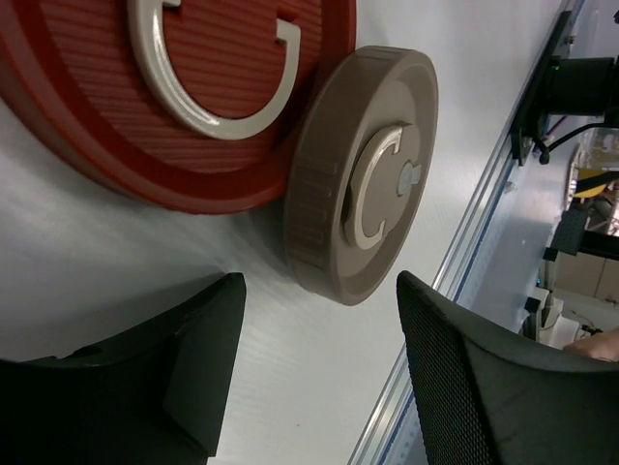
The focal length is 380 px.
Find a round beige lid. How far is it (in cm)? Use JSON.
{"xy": [336, 171], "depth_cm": 12.7}
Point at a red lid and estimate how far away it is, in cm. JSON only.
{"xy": [75, 82], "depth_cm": 8.3}
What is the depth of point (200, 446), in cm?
9.9
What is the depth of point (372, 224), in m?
0.171
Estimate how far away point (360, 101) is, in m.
0.127
